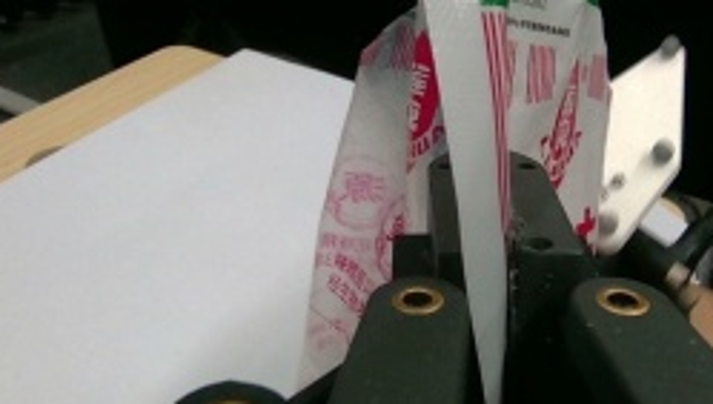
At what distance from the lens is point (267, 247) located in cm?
46.5

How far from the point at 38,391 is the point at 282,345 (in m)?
0.131

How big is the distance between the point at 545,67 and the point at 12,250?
0.423m

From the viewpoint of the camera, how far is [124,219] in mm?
479

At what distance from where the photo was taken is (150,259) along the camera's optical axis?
0.448 meters

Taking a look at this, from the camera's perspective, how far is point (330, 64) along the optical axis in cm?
178.8

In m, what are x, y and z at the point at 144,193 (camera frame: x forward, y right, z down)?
(0.501, -0.161, -0.008)

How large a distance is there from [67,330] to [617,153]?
0.339m

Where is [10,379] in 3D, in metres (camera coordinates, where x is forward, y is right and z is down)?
(0.370, -0.188, 0.096)

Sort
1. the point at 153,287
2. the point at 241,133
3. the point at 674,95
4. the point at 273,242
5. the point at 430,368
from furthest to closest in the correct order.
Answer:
the point at 241,133
the point at 273,242
the point at 153,287
the point at 674,95
the point at 430,368

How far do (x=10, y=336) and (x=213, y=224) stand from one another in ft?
0.470

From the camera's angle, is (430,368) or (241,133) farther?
(241,133)

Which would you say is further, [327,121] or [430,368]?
[327,121]

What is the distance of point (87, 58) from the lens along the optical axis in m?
2.148

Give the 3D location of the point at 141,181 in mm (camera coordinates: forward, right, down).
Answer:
(514, -168, -17)

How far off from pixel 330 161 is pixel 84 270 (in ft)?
0.692

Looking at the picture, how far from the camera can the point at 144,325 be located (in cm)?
40.4

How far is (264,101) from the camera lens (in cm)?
62.7

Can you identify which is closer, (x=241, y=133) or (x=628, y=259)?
(x=628, y=259)

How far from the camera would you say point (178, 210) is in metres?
0.490

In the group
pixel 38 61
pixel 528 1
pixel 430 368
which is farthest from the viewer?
pixel 38 61

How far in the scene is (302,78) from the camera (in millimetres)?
669

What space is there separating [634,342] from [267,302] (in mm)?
374
